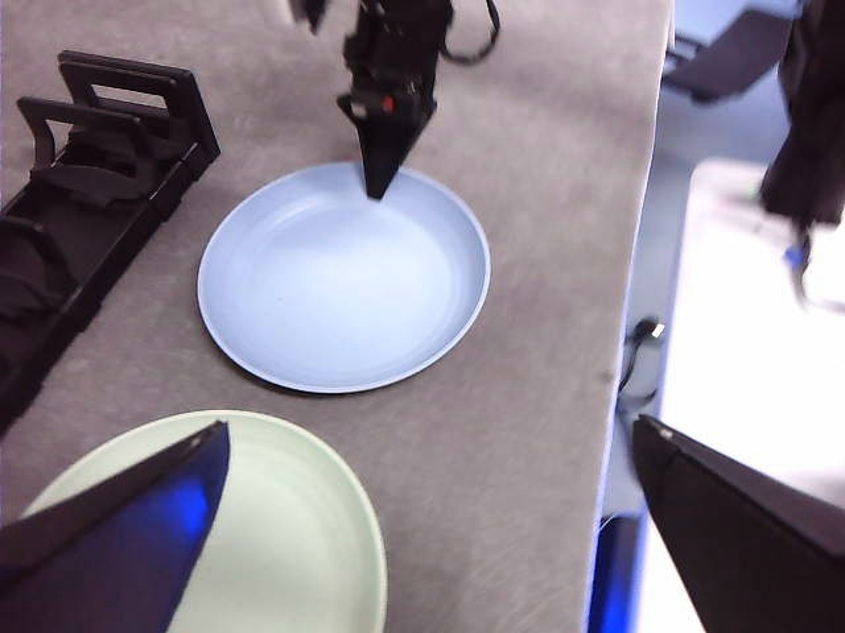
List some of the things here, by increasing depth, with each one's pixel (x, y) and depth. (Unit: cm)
1. light green plate: [295, 542], 32.8 cm
2. light blue plate: [310, 284], 43.7 cm
3. black dish rack: [114, 162], 48.8 cm

